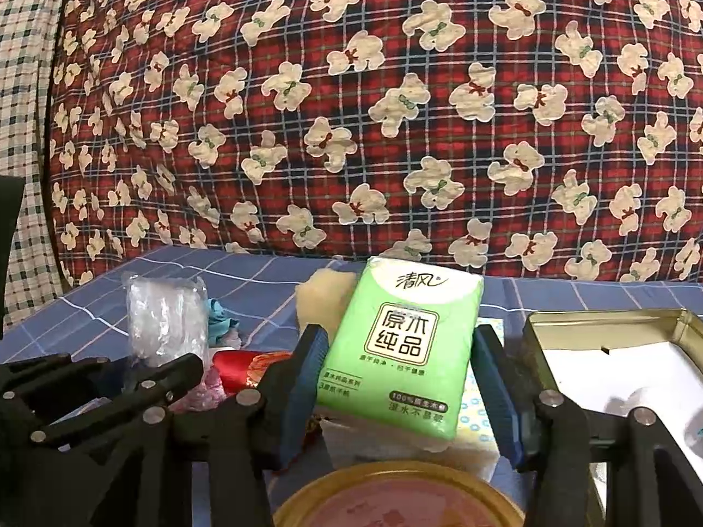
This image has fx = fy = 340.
grip width for the green tissue pack seen at [397, 358] (cm): 4.6
